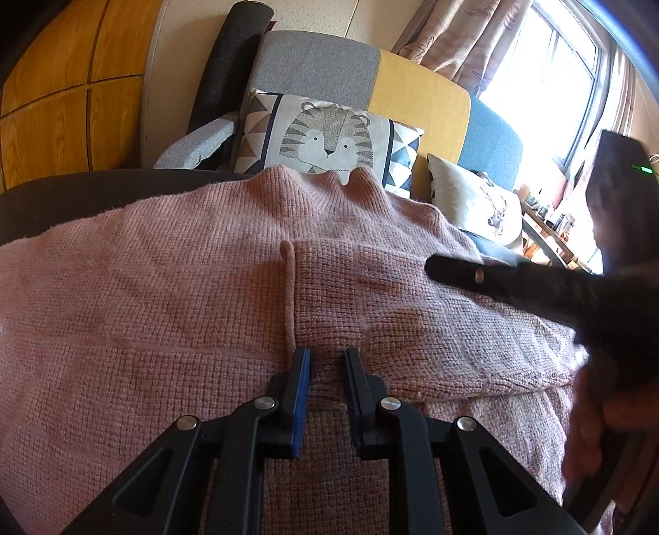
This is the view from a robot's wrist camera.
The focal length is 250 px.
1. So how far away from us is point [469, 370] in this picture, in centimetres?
12.6
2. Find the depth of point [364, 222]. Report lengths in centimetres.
22.2
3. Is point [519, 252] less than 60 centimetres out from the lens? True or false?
False.
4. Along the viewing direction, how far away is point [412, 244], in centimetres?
21.8
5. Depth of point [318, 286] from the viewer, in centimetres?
14.4
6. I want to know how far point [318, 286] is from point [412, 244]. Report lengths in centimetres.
11.9
